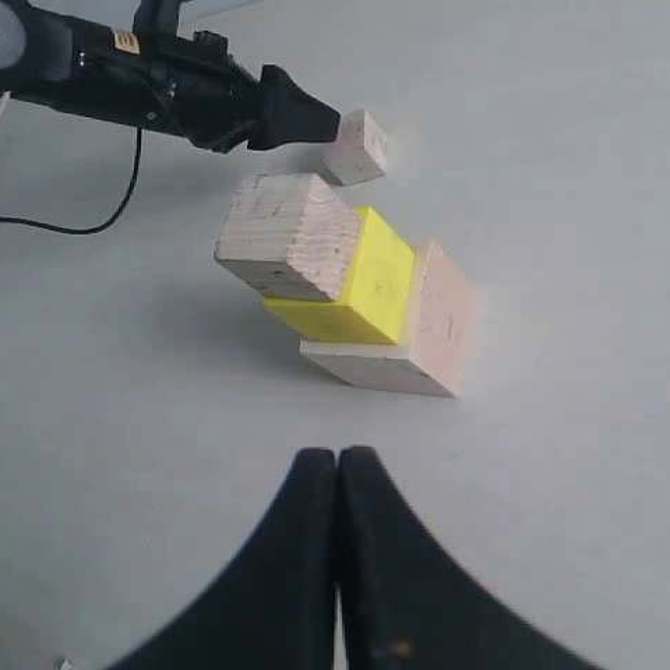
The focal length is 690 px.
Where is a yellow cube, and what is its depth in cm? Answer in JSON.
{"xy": [366, 314], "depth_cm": 37.0}
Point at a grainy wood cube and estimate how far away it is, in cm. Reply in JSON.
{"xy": [289, 236], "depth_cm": 32.7}
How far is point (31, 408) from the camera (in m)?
0.680
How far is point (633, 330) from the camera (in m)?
0.418
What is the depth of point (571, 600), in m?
0.380
